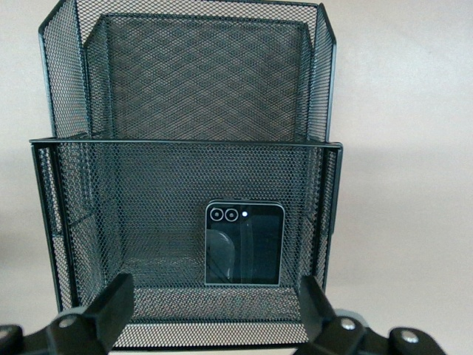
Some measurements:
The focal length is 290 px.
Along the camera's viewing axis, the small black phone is 26.3 cm out.
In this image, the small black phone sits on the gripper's right.
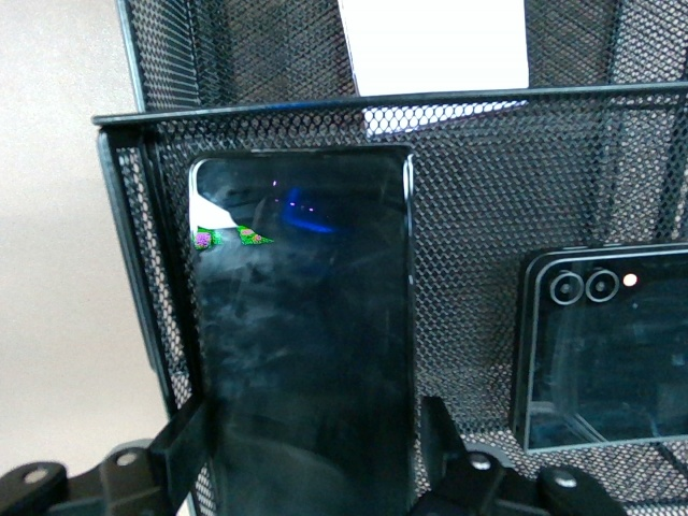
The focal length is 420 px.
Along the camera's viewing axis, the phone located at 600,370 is 16.2 cm out.
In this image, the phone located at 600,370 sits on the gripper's right.
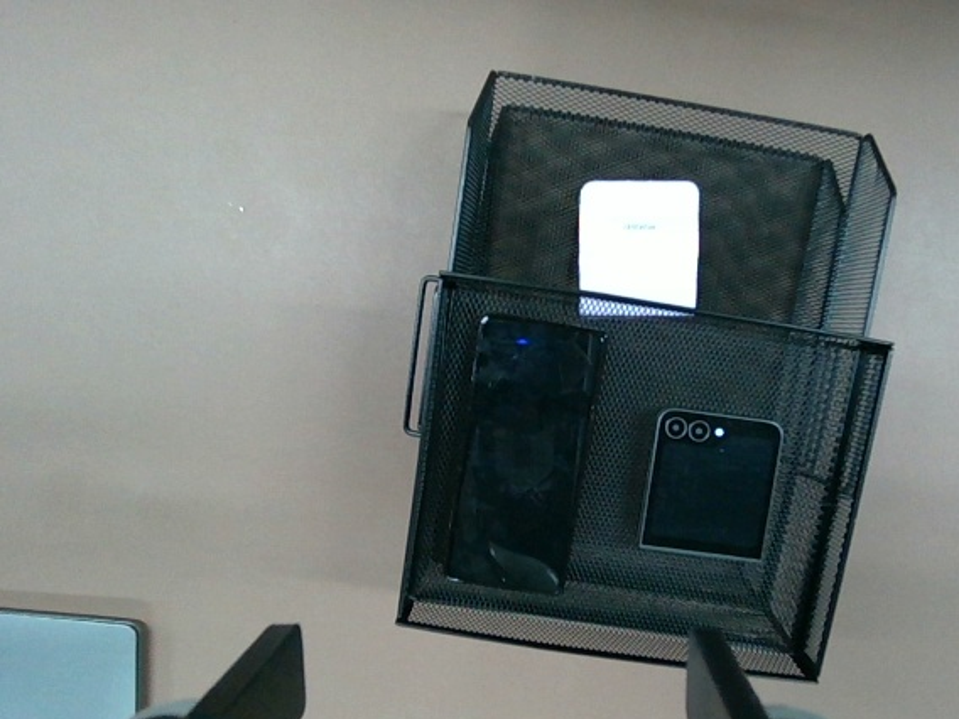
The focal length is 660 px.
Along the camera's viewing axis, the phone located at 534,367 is 37.1 cm out.
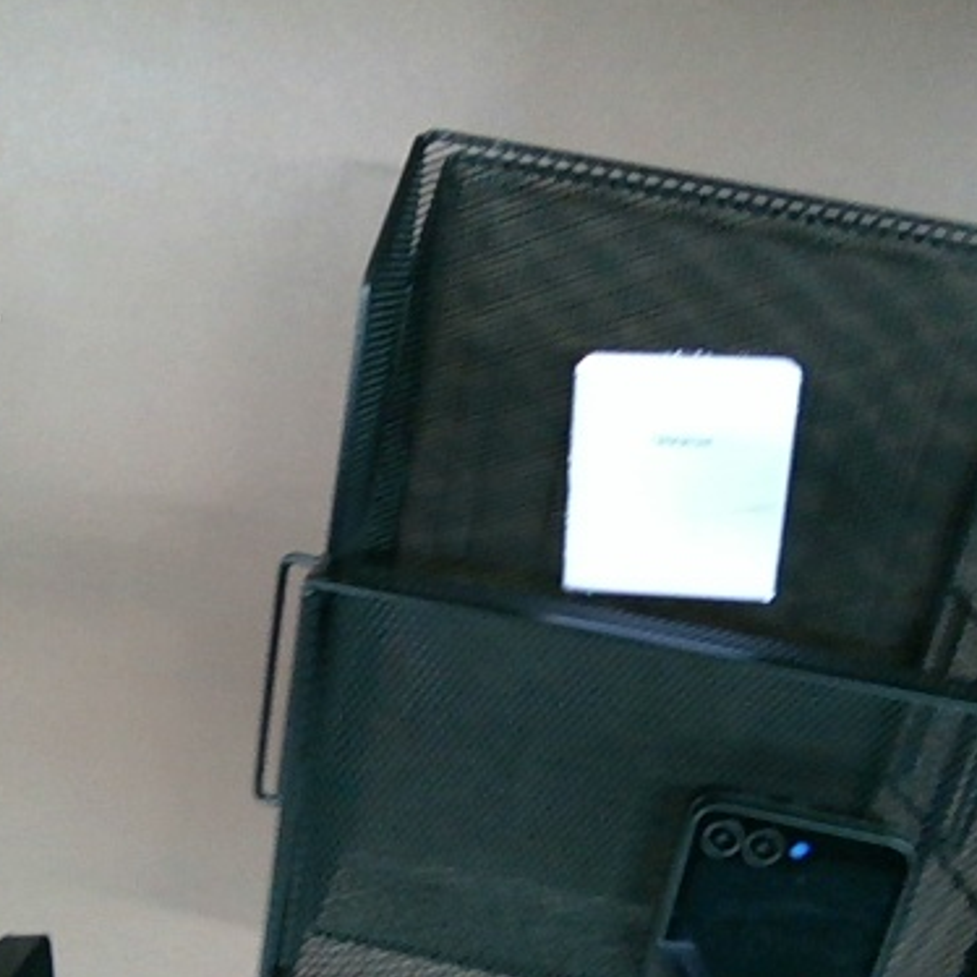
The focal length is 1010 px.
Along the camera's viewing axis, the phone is 33.0 cm out.
